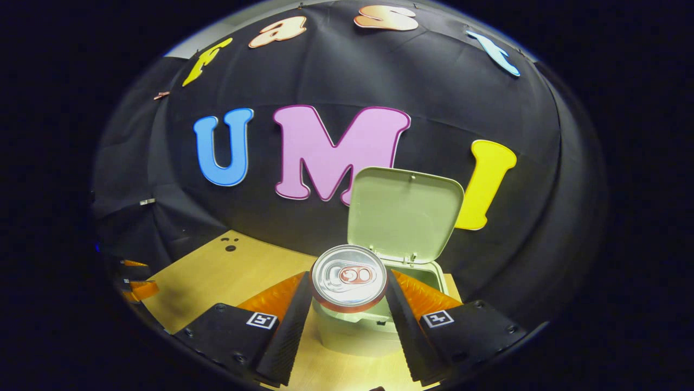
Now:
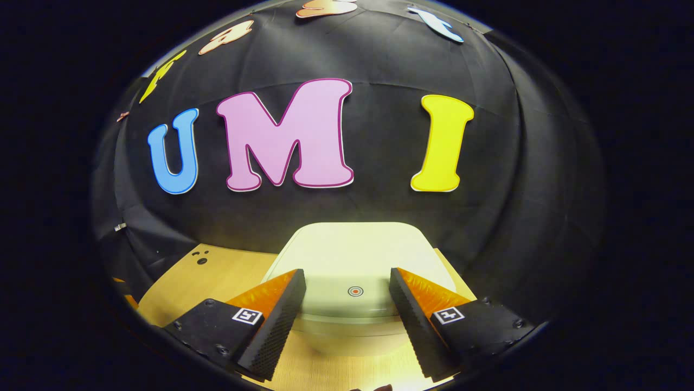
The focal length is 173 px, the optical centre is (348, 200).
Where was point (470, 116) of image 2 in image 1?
[512, 164]
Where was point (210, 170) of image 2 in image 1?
[259, 172]
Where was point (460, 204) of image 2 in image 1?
[481, 241]
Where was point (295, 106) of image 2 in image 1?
[354, 131]
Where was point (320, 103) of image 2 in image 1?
[378, 133]
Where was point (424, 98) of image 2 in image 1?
[474, 142]
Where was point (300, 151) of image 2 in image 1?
[351, 175]
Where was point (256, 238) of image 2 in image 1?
[291, 239]
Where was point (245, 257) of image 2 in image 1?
[275, 252]
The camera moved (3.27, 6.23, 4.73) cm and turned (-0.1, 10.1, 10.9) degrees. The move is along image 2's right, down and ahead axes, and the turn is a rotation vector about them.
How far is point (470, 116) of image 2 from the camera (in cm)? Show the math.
Same point in image 1: (512, 164)
Lens distortion: too large to triangulate
Depth by eye ≈ 32.6 cm
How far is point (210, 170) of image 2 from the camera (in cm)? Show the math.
Same point in image 1: (259, 172)
Lens distortion: too large to triangulate
Depth by eye ≈ 38.0 cm
